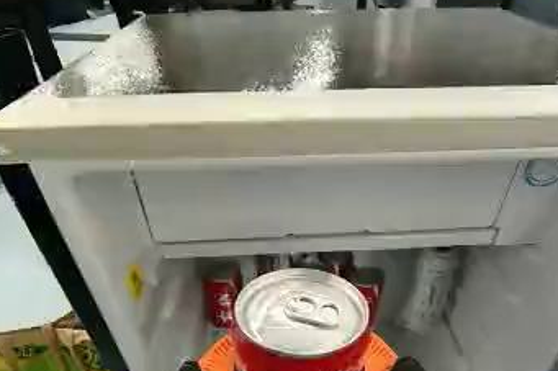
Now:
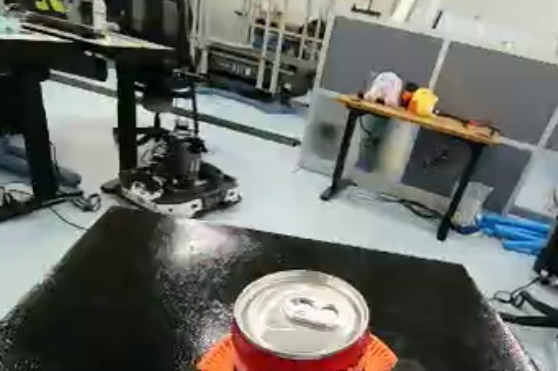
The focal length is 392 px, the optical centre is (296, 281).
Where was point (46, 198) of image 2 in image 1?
hidden
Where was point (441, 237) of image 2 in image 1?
hidden
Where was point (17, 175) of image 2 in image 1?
hidden
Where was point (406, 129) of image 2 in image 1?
out of view
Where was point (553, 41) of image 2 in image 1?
out of view
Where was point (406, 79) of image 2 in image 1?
out of view
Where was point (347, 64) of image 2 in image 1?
out of view
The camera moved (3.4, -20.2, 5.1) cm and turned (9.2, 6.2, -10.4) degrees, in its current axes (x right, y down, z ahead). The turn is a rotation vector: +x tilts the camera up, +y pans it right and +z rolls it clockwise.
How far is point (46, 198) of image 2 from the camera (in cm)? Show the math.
In image 1: hidden, so can't triangulate
Estimated depth: about 193.8 cm
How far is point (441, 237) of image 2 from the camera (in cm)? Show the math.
In image 1: hidden, so can't triangulate
Estimated depth: about 271.6 cm
